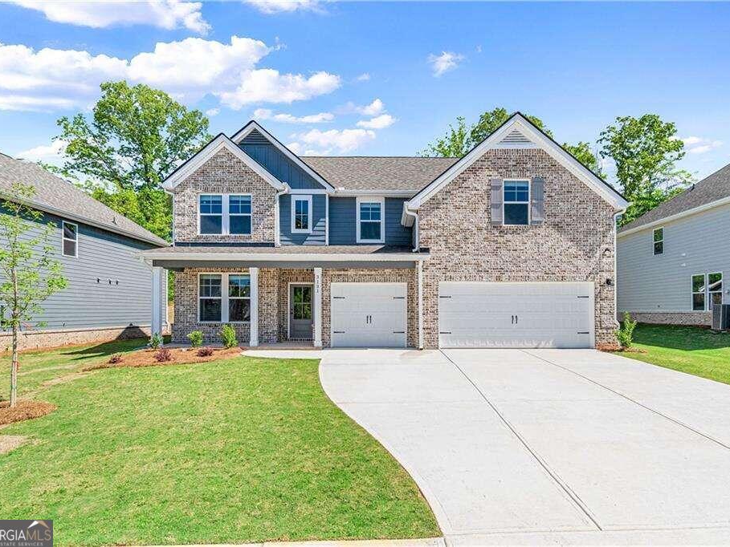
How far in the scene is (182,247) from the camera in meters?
16.7

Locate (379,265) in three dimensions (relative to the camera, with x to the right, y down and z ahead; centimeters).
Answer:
(51, -30, 1517)

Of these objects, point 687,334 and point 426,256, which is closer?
point 426,256

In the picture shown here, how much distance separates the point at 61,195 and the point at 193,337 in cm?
1016

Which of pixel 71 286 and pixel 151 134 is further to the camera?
pixel 151 134

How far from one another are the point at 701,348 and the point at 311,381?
1323cm

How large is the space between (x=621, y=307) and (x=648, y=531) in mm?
26802

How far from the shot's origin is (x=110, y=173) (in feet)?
118

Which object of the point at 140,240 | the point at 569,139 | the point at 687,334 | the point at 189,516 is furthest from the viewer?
the point at 569,139

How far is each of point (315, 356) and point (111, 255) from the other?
13366 millimetres

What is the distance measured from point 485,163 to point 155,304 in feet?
41.5

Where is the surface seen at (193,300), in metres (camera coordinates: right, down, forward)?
(-6.50, 1.02, 17.05)

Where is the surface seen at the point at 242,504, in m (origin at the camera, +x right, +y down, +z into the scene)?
(-1.25, 2.36, 4.57)

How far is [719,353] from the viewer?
13.3 meters

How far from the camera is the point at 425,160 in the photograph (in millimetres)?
20993

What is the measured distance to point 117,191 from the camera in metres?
35.6

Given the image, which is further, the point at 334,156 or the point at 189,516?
the point at 334,156

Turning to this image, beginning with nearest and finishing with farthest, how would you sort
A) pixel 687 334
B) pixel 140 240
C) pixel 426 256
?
pixel 426 256
pixel 687 334
pixel 140 240

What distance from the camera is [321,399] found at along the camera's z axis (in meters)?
8.50

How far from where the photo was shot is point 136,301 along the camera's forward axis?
23.6 meters

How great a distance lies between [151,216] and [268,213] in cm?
2200

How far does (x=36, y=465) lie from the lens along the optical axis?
5.71 m

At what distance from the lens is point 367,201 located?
17993 mm
